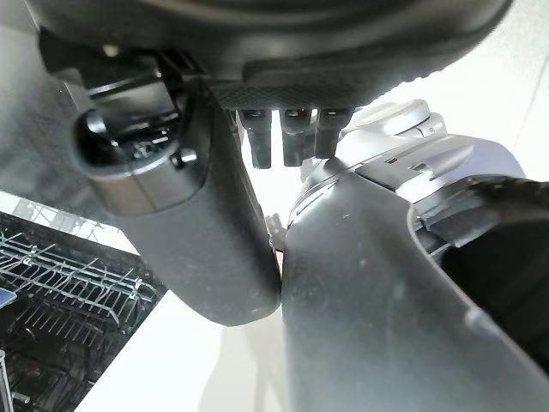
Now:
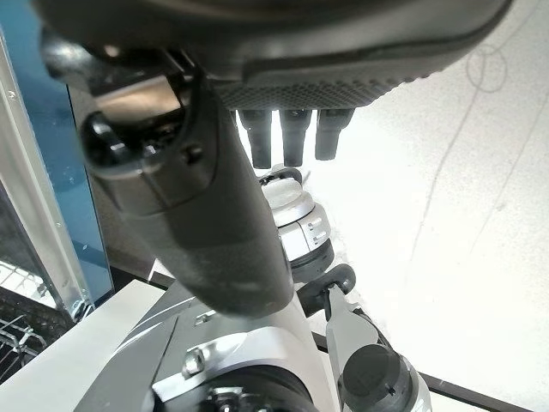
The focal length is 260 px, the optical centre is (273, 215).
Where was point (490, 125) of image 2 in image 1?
out of view
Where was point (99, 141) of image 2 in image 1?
on the gripper
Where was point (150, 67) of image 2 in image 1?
on the gripper
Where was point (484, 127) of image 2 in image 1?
out of view
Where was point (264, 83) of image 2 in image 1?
on the gripper
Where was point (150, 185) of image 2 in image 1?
on the gripper
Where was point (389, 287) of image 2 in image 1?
hidden
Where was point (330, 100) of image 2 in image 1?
on the gripper
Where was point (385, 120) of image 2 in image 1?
hidden
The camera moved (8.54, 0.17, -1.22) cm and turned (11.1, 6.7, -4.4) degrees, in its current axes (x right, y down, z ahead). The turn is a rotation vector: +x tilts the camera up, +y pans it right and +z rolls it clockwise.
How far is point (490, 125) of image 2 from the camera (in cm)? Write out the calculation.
Same point in image 1: out of view, so can't triangulate
Estimated depth ~ 56.7 cm
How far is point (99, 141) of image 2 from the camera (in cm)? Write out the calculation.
Same point in image 1: it moves with the camera, so can't triangulate
Estimated depth ~ 5.1 cm
